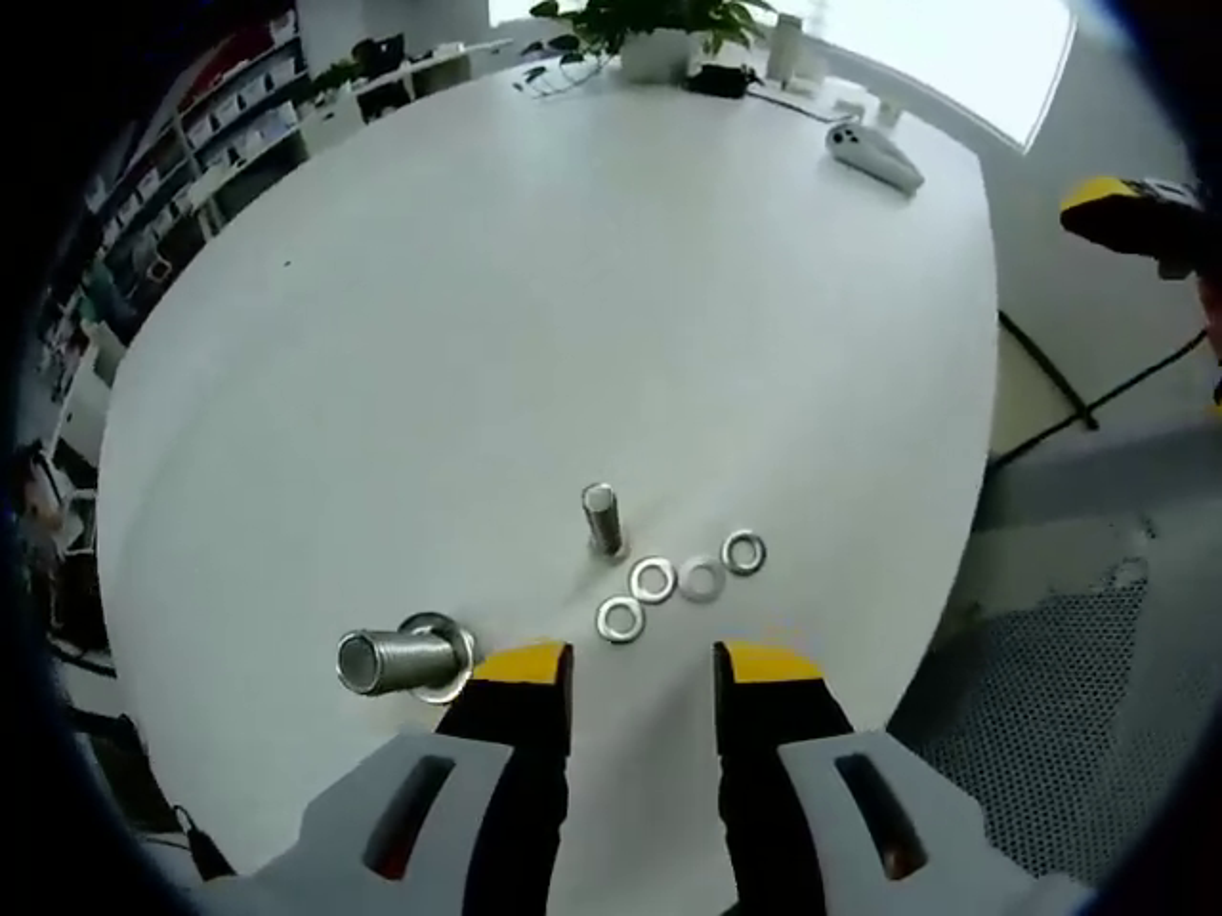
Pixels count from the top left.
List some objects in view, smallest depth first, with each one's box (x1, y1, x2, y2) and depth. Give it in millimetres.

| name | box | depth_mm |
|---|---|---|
| large silver bolt | [336, 613, 477, 704] | 115 |
| silver metal washer | [399, 613, 479, 704] | 135 |
| large silver bolt | [582, 483, 626, 559] | 138 |
| silver metal washer | [596, 595, 645, 643] | 157 |
| silver metal washer | [678, 555, 726, 603] | 160 |

